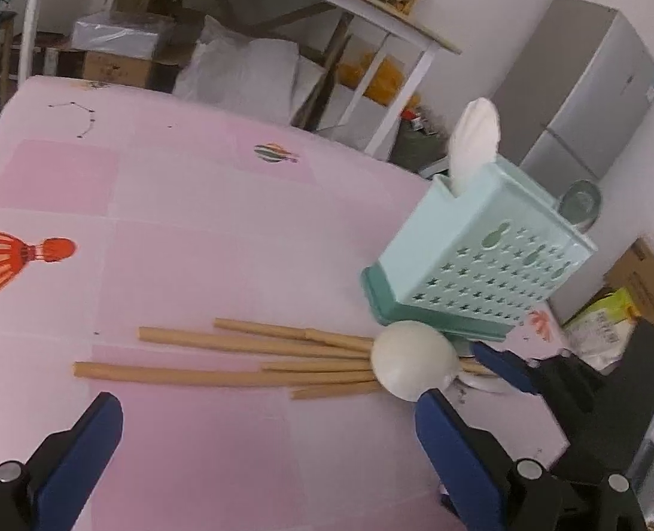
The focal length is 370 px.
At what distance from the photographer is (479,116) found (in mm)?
206

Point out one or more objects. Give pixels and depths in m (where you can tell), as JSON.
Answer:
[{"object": "mint-green utensil holder", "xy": [477, 248], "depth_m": 0.237}, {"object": "grey fridge", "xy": [585, 88]}, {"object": "pink tablecloth", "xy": [172, 248], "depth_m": 0.222}, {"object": "white spoon", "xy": [477, 134], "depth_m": 0.208}]

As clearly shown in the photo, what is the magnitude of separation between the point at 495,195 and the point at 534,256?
0.309 ft

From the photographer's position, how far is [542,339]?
0.427 meters

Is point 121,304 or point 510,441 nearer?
point 121,304

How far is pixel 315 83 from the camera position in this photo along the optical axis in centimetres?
136.2

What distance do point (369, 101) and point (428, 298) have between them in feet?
5.398

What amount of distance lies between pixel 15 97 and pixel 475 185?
0.428 m

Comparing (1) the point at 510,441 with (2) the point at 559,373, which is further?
(1) the point at 510,441

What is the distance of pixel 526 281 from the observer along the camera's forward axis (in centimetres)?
28.8

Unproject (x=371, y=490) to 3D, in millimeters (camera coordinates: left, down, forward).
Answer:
(-29, 121, 173)

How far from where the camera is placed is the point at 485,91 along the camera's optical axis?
79.47 inches

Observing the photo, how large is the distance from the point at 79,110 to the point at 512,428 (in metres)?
0.503

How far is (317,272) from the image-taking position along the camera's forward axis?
0.278 m

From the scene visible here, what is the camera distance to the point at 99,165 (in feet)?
0.791

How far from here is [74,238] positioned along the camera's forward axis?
186 millimetres

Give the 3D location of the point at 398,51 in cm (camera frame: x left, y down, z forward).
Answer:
(-45.7, -124.8, 186.3)

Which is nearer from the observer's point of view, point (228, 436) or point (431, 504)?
point (228, 436)
